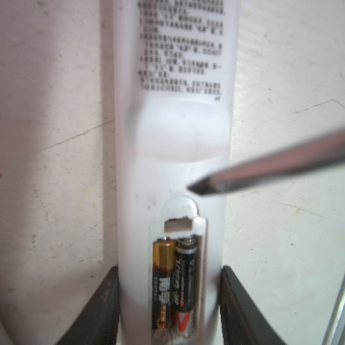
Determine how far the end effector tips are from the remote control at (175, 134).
67 millimetres.
